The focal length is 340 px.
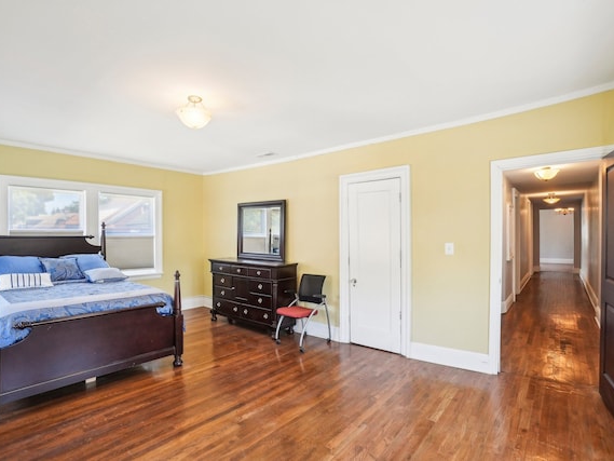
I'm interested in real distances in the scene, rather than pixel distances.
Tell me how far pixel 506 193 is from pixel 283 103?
15.1 feet

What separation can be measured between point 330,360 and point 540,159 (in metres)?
2.85

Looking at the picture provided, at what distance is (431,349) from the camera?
145 inches

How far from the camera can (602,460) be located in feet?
6.87

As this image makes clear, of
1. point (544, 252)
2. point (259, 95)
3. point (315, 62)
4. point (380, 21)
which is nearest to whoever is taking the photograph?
point (380, 21)

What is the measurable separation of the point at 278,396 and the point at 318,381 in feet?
1.52

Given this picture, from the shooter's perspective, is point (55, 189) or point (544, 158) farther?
point (55, 189)

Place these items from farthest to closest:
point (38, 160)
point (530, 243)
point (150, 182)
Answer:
point (530, 243) → point (150, 182) → point (38, 160)

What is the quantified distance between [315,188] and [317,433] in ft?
10.3

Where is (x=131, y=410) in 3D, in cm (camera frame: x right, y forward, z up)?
(-139, 263, -142)

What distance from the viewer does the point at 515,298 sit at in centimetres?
706

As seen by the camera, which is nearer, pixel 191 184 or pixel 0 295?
pixel 0 295

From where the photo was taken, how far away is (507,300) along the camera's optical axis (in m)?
6.20

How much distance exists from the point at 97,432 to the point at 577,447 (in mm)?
3215

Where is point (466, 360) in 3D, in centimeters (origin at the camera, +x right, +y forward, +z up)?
(162, 347, -131)

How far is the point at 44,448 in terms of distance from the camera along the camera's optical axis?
7.03 feet

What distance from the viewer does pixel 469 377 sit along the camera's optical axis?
328 centimetres

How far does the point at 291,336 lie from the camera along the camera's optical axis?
4.64m

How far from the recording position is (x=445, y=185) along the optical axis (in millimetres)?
3633

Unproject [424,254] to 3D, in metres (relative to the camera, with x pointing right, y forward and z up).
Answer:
(1.29, 3.76, -0.26)

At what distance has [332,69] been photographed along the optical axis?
95.5 inches

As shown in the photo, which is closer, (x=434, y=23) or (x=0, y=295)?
(x=434, y=23)

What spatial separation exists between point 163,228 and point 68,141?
6.47 ft
